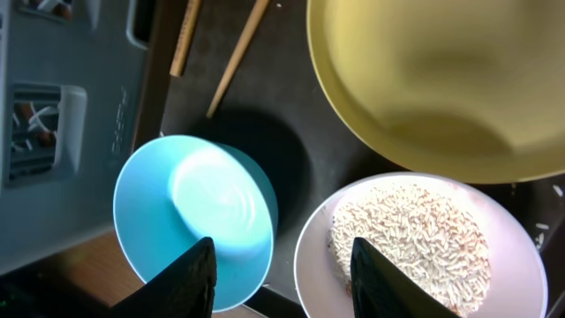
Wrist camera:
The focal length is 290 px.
gripper axis vs the light blue bowl seen at column 195, row 193: inside 0.04 m? Answer: No.
How far do the fingertips need to slide left or right to match up with the white bowl seen at column 516, row 294? Answer: Right: 0.121 m.
Given the gripper's current pointing direction, how far ahead of the fingertips is the white bowl seen at column 516, row 294? Answer: 0.032 m.
